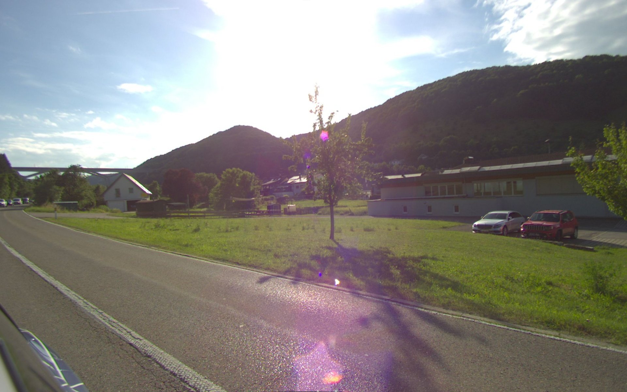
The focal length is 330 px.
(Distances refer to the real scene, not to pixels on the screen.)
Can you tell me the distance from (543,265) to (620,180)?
2.83 metres

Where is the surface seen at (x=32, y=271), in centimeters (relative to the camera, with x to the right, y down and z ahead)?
(-581, 157, 685)

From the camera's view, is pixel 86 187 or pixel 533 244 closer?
pixel 533 244

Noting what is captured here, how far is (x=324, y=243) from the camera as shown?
13.0 m

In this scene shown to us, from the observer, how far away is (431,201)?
37.8 meters

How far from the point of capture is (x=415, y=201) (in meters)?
39.1

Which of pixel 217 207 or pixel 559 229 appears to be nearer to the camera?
pixel 559 229

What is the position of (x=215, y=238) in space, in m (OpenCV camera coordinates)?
(-4.06, 1.86, 14.22)

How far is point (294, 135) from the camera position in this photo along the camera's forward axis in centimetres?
1445

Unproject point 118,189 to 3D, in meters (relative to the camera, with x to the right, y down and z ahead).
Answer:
(-43.81, -1.22, 75.08)

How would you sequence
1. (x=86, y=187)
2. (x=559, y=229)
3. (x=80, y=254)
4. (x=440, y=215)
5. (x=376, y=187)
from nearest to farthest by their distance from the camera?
(x=80, y=254), (x=559, y=229), (x=440, y=215), (x=376, y=187), (x=86, y=187)

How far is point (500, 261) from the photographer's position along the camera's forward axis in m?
9.95

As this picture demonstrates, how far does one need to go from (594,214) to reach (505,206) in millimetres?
7029

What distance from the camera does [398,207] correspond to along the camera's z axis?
40.9 meters

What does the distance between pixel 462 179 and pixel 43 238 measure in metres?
37.1

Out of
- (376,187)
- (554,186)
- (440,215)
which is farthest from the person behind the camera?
(376,187)

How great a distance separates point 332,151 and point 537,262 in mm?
8815

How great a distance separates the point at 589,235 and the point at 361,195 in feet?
55.0

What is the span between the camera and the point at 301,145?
1535 centimetres

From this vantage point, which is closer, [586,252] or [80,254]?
[80,254]

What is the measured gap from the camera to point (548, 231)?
17484mm

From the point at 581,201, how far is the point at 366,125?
1003 inches

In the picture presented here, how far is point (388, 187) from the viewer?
45.1 m
